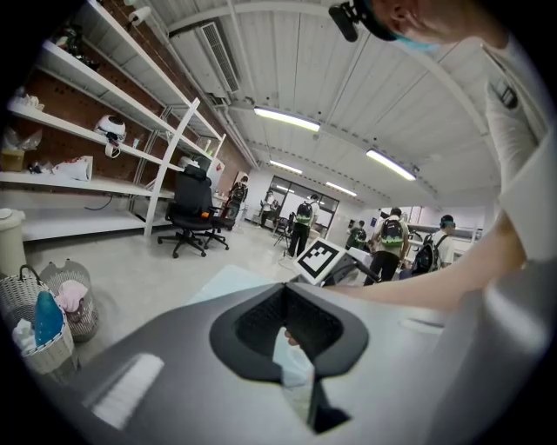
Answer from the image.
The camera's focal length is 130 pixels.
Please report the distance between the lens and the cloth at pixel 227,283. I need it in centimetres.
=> 37.1 centimetres.
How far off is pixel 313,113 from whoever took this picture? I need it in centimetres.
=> 200.5 centimetres.
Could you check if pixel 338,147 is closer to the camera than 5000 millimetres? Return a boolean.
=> True
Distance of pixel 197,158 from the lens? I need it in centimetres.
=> 223.4 centimetres.
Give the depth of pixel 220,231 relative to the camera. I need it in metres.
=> 2.119 metres.
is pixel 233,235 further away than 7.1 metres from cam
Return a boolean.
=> False
